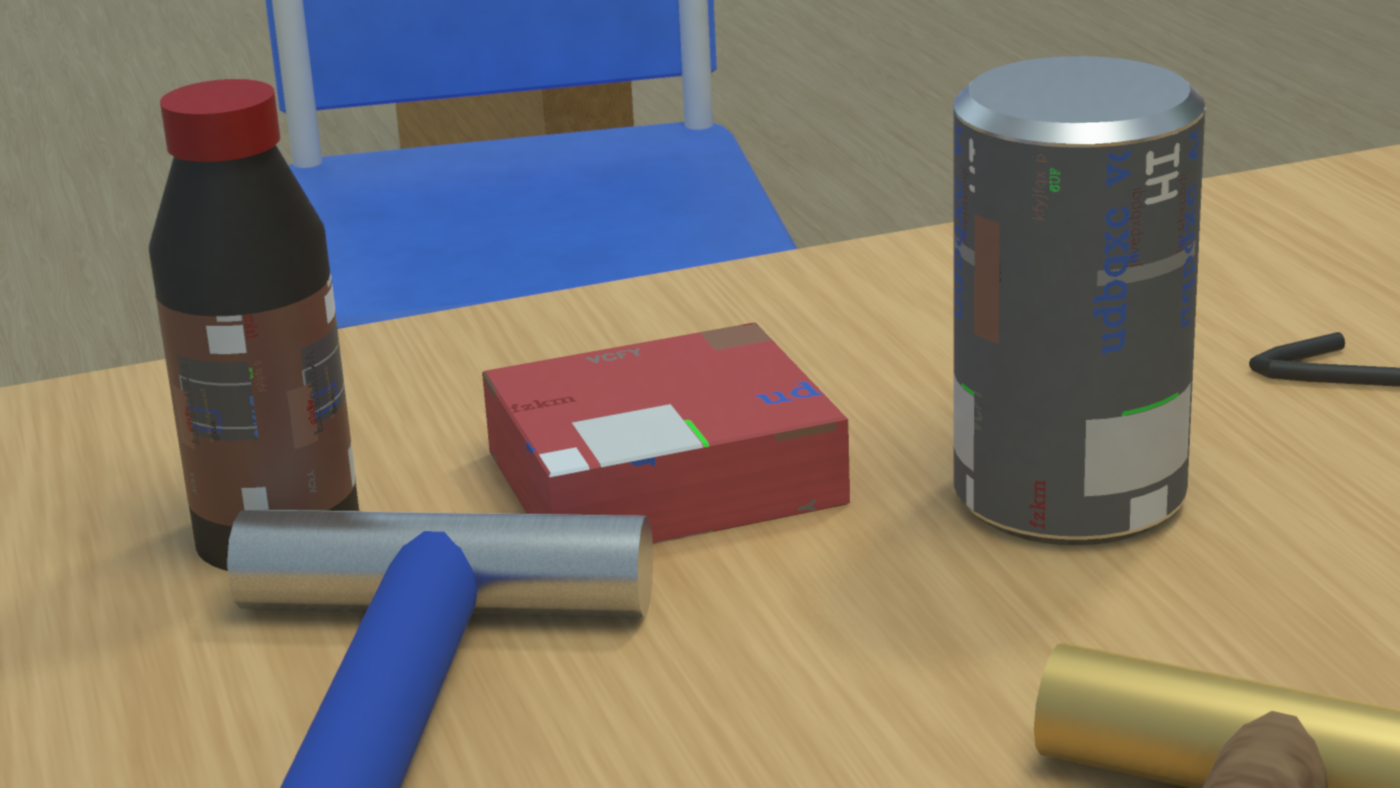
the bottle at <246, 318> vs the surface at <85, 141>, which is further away The surface at <85, 141>
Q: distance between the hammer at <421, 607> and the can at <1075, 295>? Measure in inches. About 7.4 in
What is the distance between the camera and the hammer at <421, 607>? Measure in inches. About 22.9 in
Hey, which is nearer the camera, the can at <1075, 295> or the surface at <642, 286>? The can at <1075, 295>
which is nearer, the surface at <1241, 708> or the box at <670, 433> The surface at <1241, 708>
